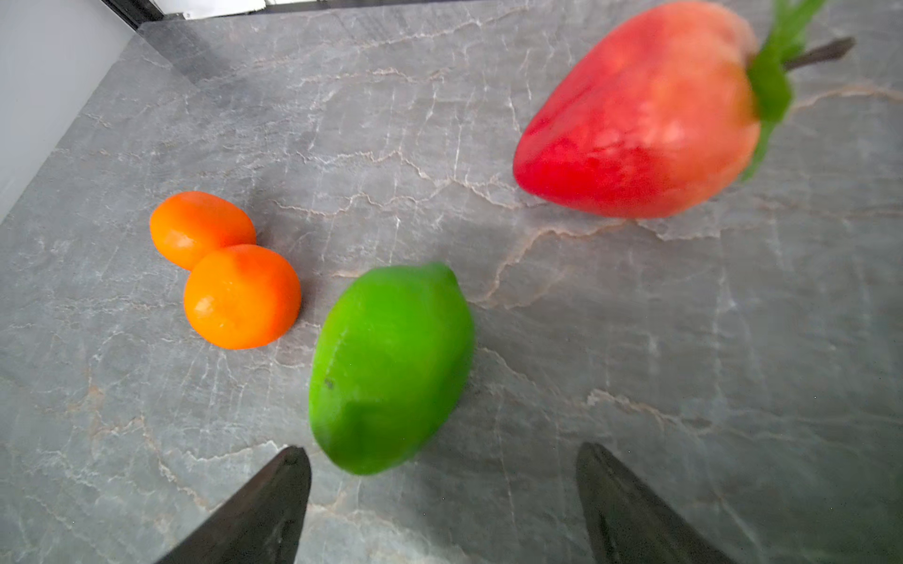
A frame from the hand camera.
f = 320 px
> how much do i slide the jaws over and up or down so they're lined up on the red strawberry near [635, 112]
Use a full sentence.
Depth aside, aligning with the red strawberry near [635, 112] needs a move of 0.055 meters right and 0.087 meters up.
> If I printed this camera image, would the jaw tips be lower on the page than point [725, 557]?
No.
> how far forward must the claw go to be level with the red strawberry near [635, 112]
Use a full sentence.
The forward offset of the red strawberry near [635, 112] from the gripper's fingertips along the tool axis is 0.034 meters.
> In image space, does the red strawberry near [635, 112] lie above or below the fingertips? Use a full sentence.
In the image, the red strawberry near [635, 112] is above the fingertips.
